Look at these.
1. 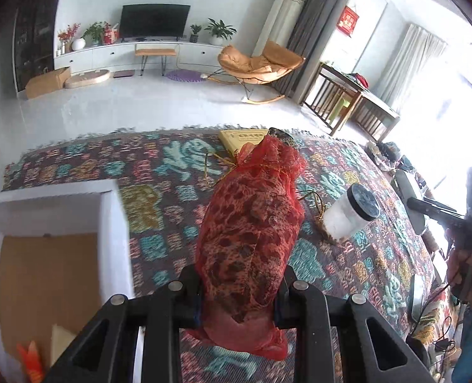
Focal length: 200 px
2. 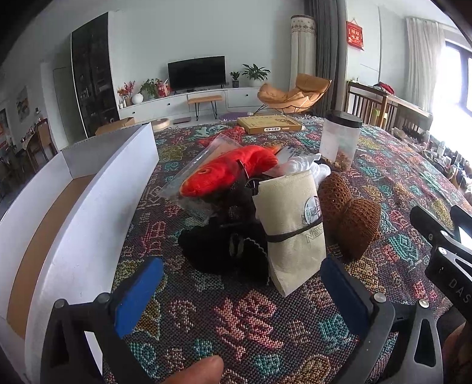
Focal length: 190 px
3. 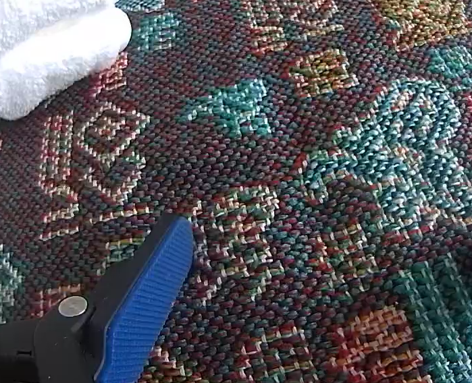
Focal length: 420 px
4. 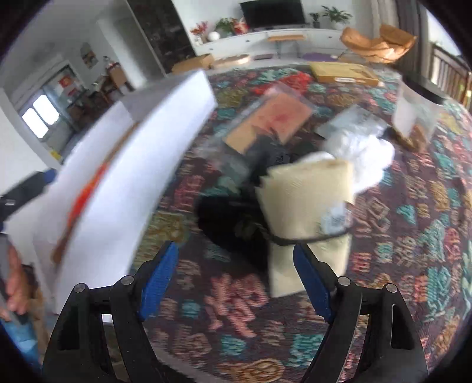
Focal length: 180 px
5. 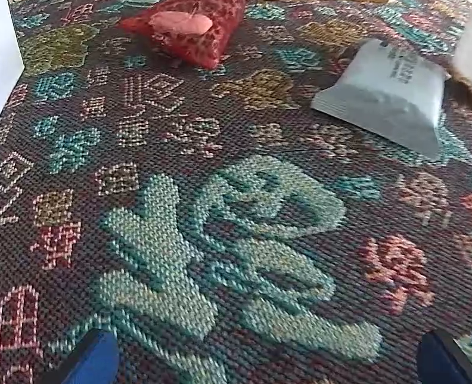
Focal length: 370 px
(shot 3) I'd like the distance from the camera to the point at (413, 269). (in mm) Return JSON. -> {"answer_mm": 108}
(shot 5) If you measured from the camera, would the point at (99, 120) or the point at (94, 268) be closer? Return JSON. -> {"answer": "point at (94, 268)"}
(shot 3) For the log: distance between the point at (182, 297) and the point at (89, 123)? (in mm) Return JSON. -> {"answer_mm": 79}
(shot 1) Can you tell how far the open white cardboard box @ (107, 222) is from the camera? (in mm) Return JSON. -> {"answer_mm": 178}
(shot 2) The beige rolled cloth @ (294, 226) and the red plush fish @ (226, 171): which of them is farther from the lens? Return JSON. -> {"answer": "red plush fish"}
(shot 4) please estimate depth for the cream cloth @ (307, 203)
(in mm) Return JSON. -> {"answer_mm": 115}
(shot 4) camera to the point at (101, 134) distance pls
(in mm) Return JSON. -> {"answer_mm": 398}
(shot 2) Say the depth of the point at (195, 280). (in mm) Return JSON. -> {"answer_mm": 186}
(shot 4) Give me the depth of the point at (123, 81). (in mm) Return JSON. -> {"answer_mm": 2853}
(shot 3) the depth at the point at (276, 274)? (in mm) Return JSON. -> {"answer_mm": 117}
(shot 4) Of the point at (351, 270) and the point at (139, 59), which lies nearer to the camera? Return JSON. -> {"answer": "point at (351, 270)"}
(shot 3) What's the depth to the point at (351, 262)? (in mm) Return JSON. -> {"answer_mm": 114}
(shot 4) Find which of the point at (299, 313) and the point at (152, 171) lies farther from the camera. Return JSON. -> {"answer": "point at (152, 171)"}
